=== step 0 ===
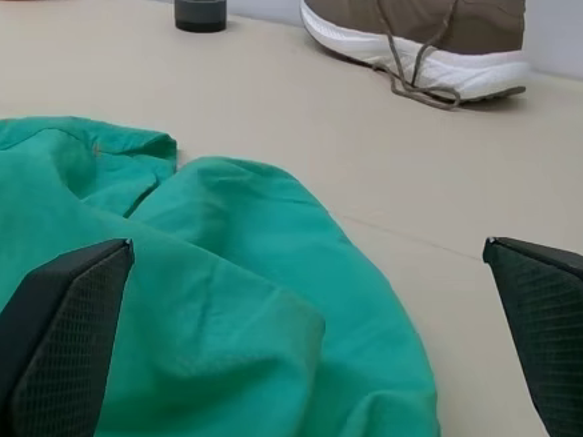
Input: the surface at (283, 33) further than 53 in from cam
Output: No.
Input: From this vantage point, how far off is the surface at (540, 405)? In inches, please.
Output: Around 3.5 in.
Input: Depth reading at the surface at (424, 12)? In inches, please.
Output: 17.9 in or so.
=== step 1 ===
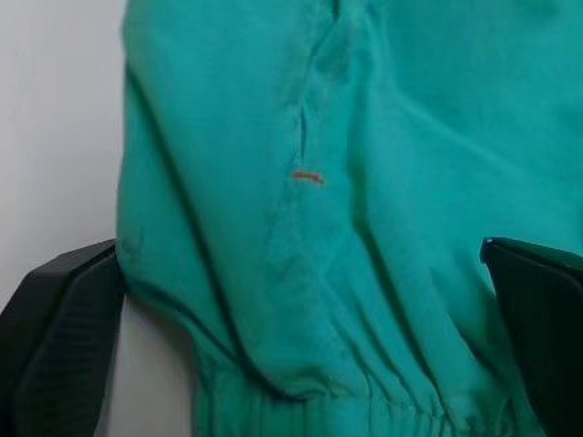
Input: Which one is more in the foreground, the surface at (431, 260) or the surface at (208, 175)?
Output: Should be the surface at (208, 175).
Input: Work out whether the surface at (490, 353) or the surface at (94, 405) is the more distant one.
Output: The more distant is the surface at (490, 353).
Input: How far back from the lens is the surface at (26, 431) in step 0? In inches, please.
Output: Its depth is about 2.3 in.
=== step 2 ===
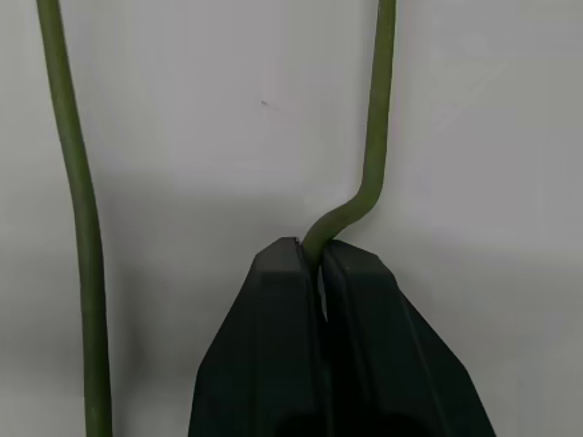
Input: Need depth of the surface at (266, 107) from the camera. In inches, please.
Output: Roughly 4.1 in from the viewpoint.
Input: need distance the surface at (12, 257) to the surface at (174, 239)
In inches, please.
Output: About 1.1 in apart.
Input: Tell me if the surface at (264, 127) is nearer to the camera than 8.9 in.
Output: Yes.
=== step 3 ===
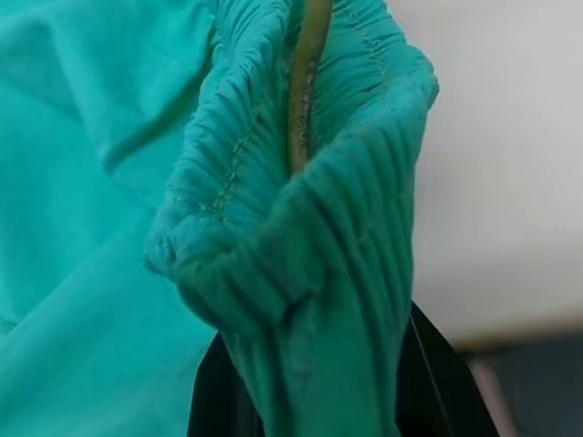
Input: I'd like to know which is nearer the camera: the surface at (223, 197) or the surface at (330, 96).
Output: The surface at (223, 197), I think.
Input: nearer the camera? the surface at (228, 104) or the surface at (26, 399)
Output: The surface at (228, 104) is nearer the lens.
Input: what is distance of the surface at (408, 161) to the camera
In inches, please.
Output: It's roughly 2.7 in from the lens.
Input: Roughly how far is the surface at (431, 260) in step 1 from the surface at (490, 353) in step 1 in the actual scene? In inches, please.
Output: The distance is about 0.8 in.
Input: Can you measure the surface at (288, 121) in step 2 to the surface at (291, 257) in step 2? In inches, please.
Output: 1.3 in or so.
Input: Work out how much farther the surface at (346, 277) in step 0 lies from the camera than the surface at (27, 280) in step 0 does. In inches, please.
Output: The surface at (346, 277) in step 0 is 5.6 in farther back.
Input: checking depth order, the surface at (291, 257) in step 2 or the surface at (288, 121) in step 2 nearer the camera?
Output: Going with the surface at (291, 257) in step 2.
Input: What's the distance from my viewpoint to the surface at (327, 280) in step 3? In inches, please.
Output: Somewhere near 2.4 in.
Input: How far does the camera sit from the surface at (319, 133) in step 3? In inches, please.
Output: Close to 3.4 in.
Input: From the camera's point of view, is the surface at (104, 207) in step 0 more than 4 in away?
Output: Yes.
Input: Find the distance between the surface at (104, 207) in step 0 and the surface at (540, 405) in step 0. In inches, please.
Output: My estimate is 7.9 in.
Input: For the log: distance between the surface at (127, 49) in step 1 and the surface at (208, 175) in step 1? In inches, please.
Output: Best guess: 1.0 in.
